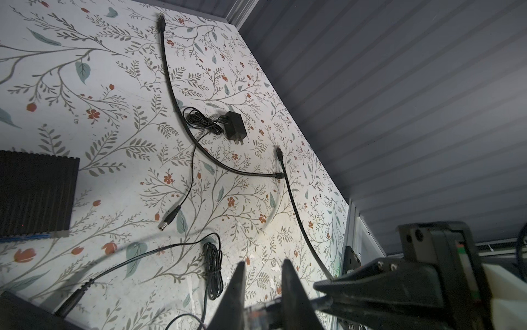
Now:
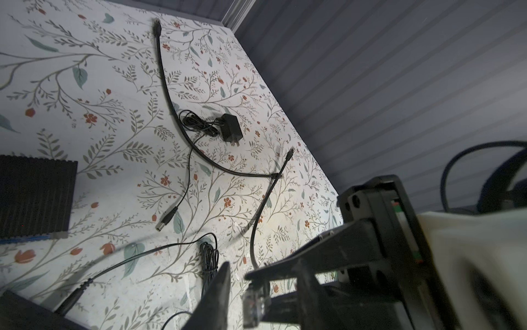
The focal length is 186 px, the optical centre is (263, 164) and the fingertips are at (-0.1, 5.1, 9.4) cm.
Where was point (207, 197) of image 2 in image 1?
[211, 196]
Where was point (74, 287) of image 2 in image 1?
[74, 287]
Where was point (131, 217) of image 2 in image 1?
[134, 216]
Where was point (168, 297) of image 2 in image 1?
[170, 298]
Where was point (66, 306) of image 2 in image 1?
[66, 308]
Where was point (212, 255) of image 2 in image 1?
[215, 256]
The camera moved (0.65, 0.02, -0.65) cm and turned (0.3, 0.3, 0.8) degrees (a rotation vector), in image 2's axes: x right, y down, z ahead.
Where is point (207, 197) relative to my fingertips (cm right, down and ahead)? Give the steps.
Same point in image 1: (211, 196)
Lens distortion: small
With the camera's turn undone = (211, 196) rotated by (-0.3, -0.3, -0.8) degrees = (210, 198)
Parallax in x = 210 - 207 = 3 px, too small to triangulate
Estimated depth ≈ 30.5 cm
Right of the camera ≈ -9.2 cm
Down from the camera ≈ 5.0 cm
From the fingertips = (right, down, depth) - fingertips = (-9.2, 5.0, 30.5) - (-0.1, 5.1, 9.4) = (-9.1, -0.1, 21.1) cm
Between the fingers? no
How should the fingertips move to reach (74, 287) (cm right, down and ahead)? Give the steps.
Same point in image 1: (74, 287)
Lens distortion: small
With the camera's turn undone = (74, 287) rotated by (-0.3, -0.3, -0.8) degrees = (73, 292)
Parallax in y = 292 - 287 = 5 px, too small to triangulate
Estimated depth ≈ 17.2 cm
Right of the camera ≈ -17.7 cm
Down from the camera ≈ 10.6 cm
From the fingertips = (right, down, depth) - fingertips = (-17.7, 10.6, 17.2) - (-0.1, 5.1, 9.4) = (-17.6, 5.5, 7.8) cm
Between the fingers? no
